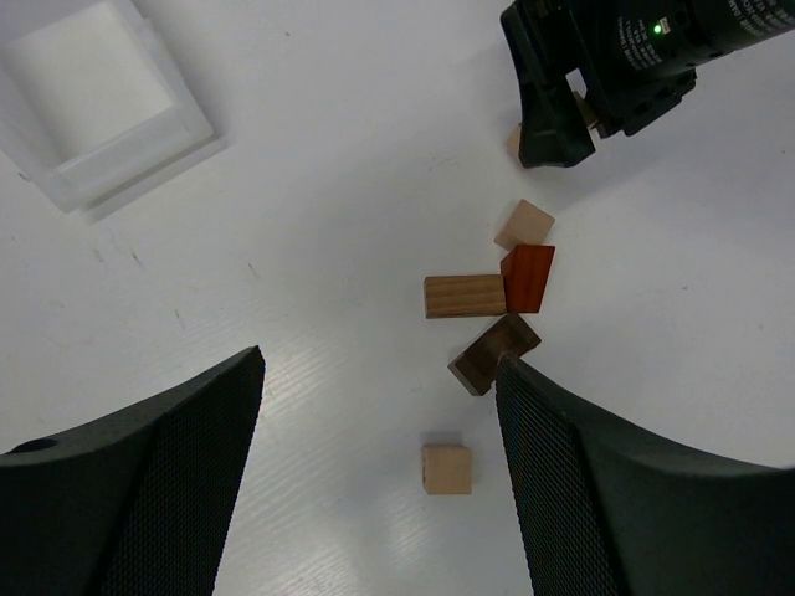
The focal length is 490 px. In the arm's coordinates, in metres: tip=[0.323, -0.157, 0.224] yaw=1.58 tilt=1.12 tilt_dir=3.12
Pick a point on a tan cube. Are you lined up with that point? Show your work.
Tan cube: pixel (445, 462)
Spot straight below the gripper: (371, 392)
Gap right in the image ≈ 0.050 m
Gap up in the image ≈ -0.047 m
Image right, in the arm's axes = (cos(yaw), sin(yaw)) = (cos(1.58), sin(1.58)) = (-0.009, 1.000)
Image up, in the arm's axes = (-sin(yaw), cos(yaw)) = (-1.000, -0.009)
Move = gap right × image right + gap up × image up = 0.050 × (-0.009, 1.000) + (-0.047) × (-1.000, -0.009) = (0.047, 0.050) m
New position = tip + move = (0.323, -0.157) + (0.047, 0.050) = (0.370, -0.107) m
Distance to move = √(0.047² + 0.050²) = 0.069 m
Lined up (within 0.02 m)? 0.069 ≥ 0.02, so no
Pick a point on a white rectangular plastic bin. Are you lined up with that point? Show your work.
White rectangular plastic bin: pixel (101, 111)
Spot straight below the gripper: (371, 392)
Gap right in the image ≈ -0.221 m
Gap up in the image ≈ 0.216 m
Image right, in the arm's axes = (cos(yaw), sin(yaw)) = (cos(1.58), sin(1.58)) = (-0.009, 1.000)
Image up, in the arm's axes = (-sin(yaw), cos(yaw)) = (-1.000, -0.009)
Move = gap right × image right + gap up × image up = -0.221 × (-0.009, 1.000) + 0.216 × (-1.000, -0.009) = (-0.214, -0.223) m
New position = tip + move = (0.323, -0.157) + (-0.214, -0.223) = (0.109, -0.380) m
Distance to move = √((-0.214)² + (-0.223)²) = 0.309 m
Lined up (within 0.02 m)? 0.309 ≥ 0.02, so no
